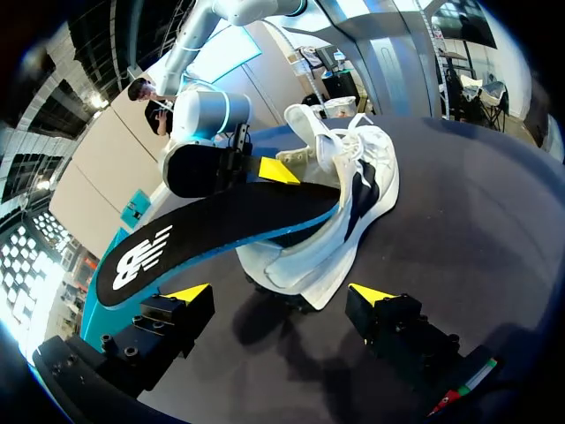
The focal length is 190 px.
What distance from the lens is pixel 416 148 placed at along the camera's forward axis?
0.818 feet

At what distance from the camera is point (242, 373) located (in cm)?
16.4

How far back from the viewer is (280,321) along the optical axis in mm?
195

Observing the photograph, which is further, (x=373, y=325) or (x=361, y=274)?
(x=361, y=274)

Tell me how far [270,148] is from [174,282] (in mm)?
437

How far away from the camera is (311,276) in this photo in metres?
0.168

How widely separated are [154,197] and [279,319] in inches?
66.64

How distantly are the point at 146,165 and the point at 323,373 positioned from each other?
2.308 m

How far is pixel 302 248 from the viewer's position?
14.8cm

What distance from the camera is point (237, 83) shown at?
191.0 cm

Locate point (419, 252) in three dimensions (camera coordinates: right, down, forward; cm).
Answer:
(15.3, 3.9, 16.1)

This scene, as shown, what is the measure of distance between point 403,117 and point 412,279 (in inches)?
14.62

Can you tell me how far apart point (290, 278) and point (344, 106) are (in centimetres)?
225.6

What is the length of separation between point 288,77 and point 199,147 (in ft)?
9.620

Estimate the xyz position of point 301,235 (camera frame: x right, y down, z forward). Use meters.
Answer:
(0.018, 0.016, 0.156)

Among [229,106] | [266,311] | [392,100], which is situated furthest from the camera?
[392,100]

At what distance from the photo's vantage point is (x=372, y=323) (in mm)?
68

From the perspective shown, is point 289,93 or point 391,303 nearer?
point 391,303

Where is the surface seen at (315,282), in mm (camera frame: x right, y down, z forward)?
(34, 64, 173)

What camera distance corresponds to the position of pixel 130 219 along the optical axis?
119.7 centimetres

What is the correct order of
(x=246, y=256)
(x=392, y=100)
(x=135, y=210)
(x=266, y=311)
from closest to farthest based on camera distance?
(x=246, y=256)
(x=266, y=311)
(x=392, y=100)
(x=135, y=210)

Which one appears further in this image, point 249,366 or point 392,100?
point 392,100

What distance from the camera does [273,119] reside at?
2432mm
